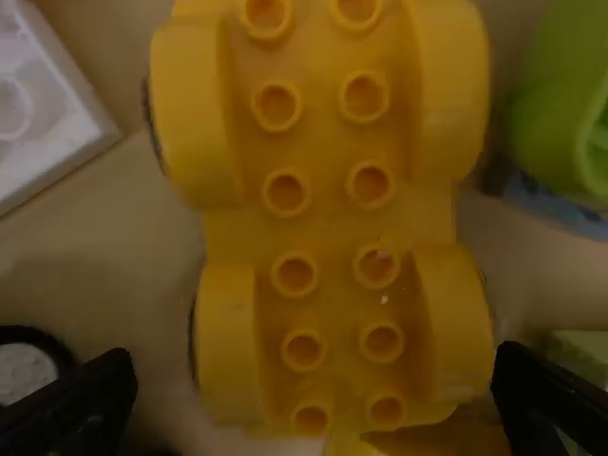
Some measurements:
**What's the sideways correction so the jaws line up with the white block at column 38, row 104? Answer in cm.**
Close to 6.0 cm left.

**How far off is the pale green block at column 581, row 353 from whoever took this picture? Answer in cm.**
The depth is 8.9 cm.

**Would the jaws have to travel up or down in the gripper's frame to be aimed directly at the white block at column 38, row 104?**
Shift up.

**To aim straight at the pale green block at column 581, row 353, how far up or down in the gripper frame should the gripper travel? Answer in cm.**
It's 0.7 cm up.

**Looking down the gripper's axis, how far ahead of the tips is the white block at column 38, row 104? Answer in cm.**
The white block at column 38, row 104 is 1.3 cm ahead.

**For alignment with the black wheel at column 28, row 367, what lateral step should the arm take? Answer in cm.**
Close to 7.0 cm left.

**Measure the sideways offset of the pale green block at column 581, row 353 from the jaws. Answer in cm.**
My estimate is 6.5 cm right.

